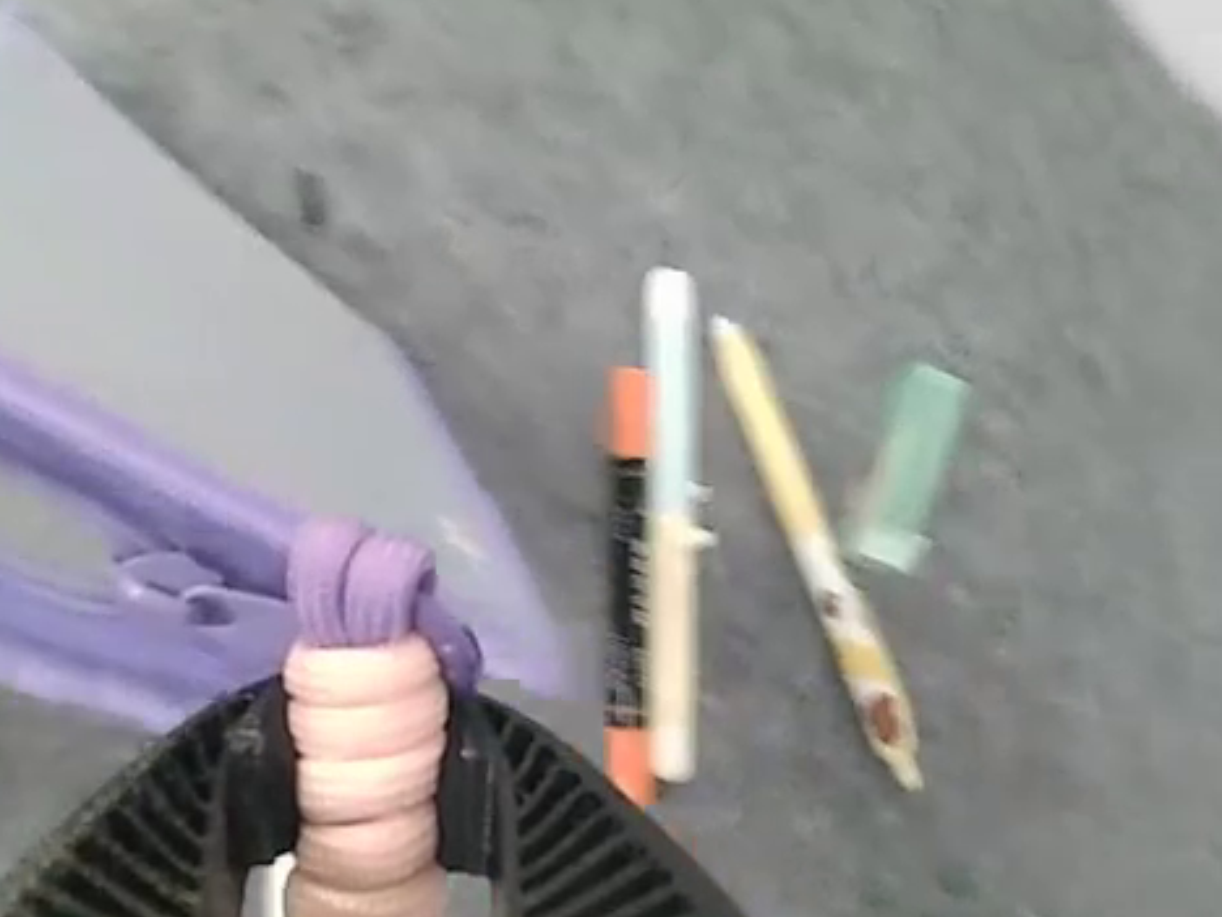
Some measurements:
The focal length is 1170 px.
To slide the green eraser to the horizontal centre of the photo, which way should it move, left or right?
left
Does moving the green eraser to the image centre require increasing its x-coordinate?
no
